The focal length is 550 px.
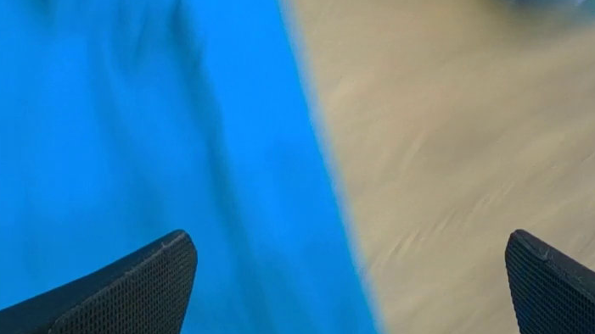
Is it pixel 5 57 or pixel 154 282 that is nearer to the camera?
pixel 154 282

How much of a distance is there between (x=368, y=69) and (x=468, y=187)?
0.482ft

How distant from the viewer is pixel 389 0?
1.551 ft

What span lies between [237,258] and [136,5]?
0.172 metres

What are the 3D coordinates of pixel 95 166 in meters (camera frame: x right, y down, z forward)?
(-0.114, 0.000, 0.334)

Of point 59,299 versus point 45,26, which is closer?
point 59,299

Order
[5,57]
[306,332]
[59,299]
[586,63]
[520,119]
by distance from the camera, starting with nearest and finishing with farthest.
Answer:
[59,299] → [5,57] → [306,332] → [520,119] → [586,63]

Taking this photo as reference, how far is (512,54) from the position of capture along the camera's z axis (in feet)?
1.817

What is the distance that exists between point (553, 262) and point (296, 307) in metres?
0.295

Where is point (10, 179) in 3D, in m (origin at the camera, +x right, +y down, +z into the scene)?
(-0.149, 0.007, 0.312)

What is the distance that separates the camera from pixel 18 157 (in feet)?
1.034

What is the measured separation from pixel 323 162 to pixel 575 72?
37.6cm

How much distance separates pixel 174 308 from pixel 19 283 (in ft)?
0.672

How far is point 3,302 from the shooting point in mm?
302

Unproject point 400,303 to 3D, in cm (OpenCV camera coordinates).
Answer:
(8.4, 11.0, 43.7)

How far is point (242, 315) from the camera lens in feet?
1.201

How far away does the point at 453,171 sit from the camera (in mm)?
488

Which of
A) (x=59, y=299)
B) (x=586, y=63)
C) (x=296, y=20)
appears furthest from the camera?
(x=586, y=63)

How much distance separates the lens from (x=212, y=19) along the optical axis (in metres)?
0.385

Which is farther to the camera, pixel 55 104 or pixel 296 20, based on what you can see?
pixel 296 20

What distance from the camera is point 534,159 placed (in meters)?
0.552

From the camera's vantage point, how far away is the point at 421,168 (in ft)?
1.531

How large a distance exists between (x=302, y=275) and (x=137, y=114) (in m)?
0.154
